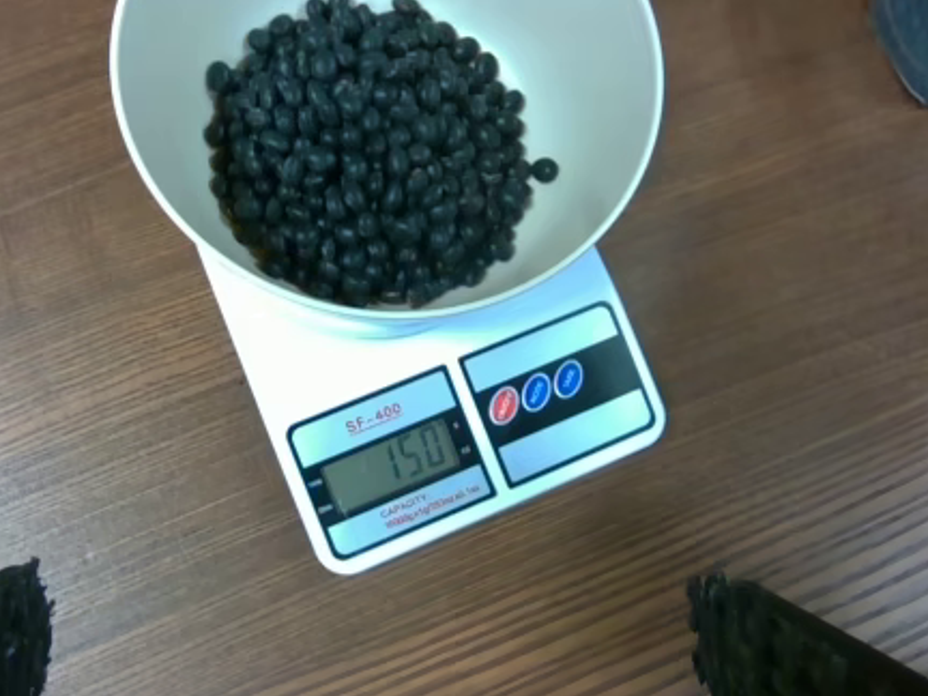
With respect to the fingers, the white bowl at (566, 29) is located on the right.
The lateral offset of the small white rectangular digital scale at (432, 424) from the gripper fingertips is 1.7 centimeters to the right.
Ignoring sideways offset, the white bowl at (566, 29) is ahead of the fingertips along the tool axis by 20.8 centimeters.
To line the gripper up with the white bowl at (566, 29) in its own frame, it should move 6.4 centimeters to the right and 7.0 centimeters up.
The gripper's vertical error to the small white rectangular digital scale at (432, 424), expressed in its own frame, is 7.0 centimeters down.
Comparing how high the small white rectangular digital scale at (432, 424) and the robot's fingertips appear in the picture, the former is higher.
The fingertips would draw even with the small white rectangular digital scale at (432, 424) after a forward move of 16.5 centimeters.
